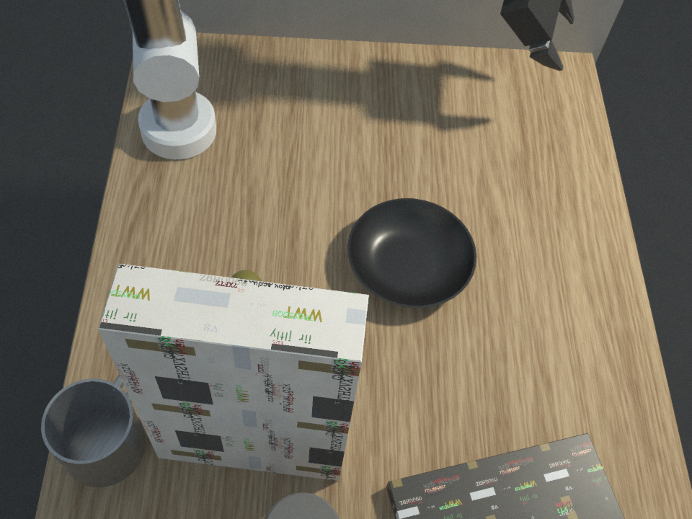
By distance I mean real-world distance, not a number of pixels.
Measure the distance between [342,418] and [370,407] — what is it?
7.93 inches

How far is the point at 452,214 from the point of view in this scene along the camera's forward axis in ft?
3.092

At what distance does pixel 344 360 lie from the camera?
544mm

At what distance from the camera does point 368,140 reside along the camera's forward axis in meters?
1.036

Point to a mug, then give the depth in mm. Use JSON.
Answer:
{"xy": [94, 432], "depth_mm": 801}

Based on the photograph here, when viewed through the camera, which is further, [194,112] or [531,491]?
[194,112]

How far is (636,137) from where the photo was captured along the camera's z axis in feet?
6.614

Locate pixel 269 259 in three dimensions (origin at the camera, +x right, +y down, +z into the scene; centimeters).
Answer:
(-9.2, 0.0, 92.8)

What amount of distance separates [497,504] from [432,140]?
19.26 inches

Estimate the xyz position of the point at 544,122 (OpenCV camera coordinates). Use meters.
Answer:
(0.275, -0.189, 1.072)

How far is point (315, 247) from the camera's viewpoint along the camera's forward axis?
0.942 metres

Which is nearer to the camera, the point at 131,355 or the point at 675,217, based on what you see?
the point at 131,355

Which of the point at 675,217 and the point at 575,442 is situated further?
the point at 675,217

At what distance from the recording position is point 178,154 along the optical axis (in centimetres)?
98.6

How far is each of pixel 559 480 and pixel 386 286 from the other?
0.285m

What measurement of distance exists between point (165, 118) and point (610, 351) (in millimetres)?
602

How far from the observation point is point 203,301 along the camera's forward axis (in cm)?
56.1

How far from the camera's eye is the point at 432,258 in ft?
3.080
